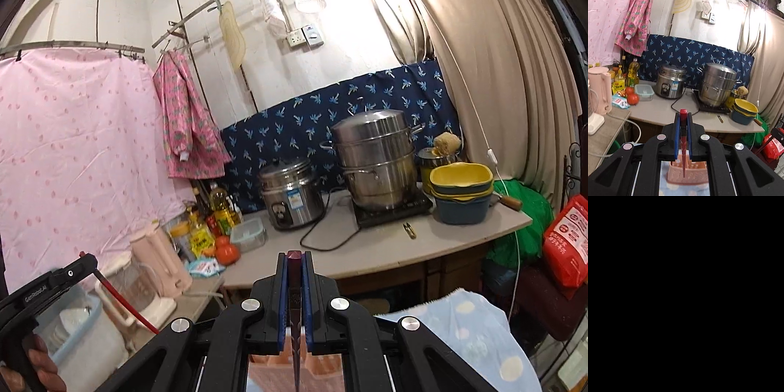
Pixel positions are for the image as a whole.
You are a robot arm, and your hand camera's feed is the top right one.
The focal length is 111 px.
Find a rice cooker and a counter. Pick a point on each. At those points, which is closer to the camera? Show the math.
Rice cooker: at (670, 83), depth ~ 86.1 cm
Counter: at (654, 108), depth ~ 75.2 cm
Depths: 75.2 < 86.1
Closer: counter
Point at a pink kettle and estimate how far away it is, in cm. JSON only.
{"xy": [601, 88], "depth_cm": 43.9}
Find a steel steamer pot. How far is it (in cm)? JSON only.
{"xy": [717, 87], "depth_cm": 79.3}
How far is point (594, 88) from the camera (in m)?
0.417
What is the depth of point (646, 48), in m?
1.040
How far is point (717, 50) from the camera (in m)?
1.058
